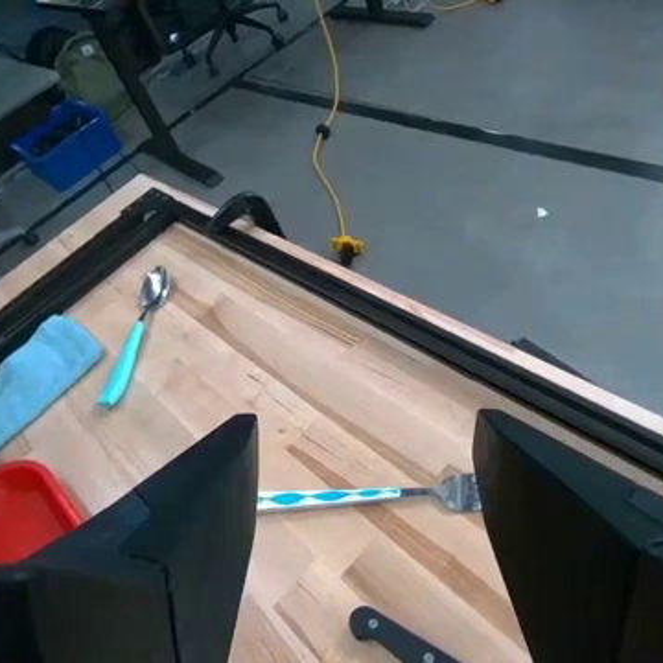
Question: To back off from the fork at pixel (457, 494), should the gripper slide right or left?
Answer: left

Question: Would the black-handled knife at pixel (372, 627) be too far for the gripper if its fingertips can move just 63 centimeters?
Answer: no

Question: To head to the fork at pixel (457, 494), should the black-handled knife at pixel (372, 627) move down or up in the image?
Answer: up

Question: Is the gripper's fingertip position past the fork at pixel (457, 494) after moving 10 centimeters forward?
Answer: no

